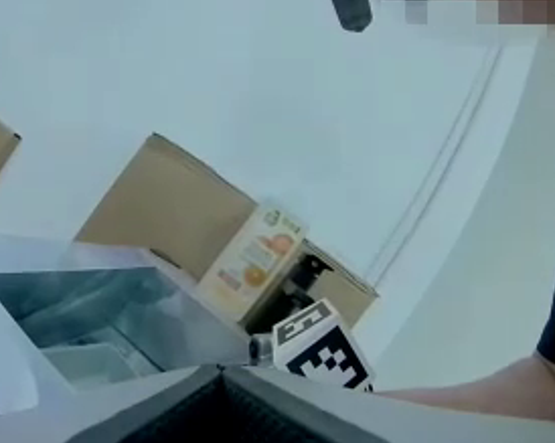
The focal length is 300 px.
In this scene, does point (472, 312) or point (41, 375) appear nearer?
point (41, 375)

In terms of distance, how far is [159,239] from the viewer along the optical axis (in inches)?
24.09

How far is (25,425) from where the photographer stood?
0.166 ft

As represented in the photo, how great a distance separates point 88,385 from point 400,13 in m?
1.053

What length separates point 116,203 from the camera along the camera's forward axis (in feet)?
2.033

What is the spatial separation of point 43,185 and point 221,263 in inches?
21.17

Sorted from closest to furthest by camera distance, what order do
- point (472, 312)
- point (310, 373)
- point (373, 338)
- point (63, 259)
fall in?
point (310, 373) → point (63, 259) → point (373, 338) → point (472, 312)

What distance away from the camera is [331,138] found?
67.9 cm

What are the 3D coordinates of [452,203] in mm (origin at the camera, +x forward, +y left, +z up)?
(660, -392, 39)

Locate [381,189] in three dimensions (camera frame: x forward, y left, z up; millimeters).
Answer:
(671, -230, 70)

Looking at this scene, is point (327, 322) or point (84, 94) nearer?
point (327, 322)

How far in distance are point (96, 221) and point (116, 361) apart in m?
0.401

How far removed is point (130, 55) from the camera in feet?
2.254

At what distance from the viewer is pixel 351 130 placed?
26.96 inches

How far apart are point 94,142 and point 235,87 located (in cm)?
37.5

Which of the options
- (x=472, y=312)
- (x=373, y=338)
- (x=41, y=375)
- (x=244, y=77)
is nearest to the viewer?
(x=41, y=375)

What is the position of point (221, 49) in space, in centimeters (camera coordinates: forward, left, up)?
(69.9, 12.8, 43.6)

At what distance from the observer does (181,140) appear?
66.1 centimetres

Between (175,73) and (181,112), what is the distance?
0.114 metres

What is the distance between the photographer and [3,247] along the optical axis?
0.175 metres

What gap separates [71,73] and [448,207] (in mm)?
1014

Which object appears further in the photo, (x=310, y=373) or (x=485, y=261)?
(x=485, y=261)

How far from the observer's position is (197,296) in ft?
1.553
